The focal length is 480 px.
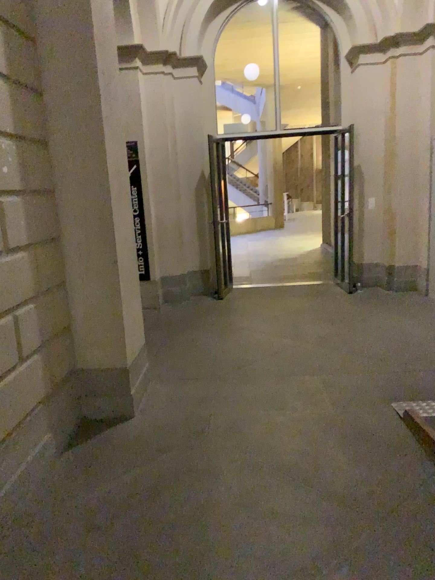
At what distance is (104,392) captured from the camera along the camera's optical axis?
10.5ft

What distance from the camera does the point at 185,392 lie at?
3559mm

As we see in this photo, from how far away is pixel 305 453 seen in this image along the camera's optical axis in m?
2.62

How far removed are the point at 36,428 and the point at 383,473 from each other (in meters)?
1.79

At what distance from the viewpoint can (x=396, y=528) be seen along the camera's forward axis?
202 cm

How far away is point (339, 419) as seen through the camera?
2.97 metres

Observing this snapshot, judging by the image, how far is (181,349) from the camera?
4.52 metres

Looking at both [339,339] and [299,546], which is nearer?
[299,546]

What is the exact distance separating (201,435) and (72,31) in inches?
98.1

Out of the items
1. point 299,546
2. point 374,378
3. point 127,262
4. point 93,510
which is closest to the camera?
point 299,546

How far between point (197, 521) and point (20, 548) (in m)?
0.75

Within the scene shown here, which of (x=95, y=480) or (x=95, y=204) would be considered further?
(x=95, y=204)

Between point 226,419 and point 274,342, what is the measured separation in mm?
1574

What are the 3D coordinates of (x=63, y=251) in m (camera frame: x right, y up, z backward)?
(-0.95, 0.20, -2.98)

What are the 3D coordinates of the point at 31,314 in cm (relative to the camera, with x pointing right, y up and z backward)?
(-97, -16, -252)

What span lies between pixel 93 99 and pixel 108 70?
1.31ft

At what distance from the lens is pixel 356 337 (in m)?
4.48

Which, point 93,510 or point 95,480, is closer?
point 93,510

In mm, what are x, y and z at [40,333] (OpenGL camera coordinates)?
(-956, -269, -2615)

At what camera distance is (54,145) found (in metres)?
2.91

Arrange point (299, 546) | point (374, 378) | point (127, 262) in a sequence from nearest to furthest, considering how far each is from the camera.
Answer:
point (299, 546)
point (127, 262)
point (374, 378)

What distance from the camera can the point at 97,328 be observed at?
3.14 meters

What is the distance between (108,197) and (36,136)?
580mm
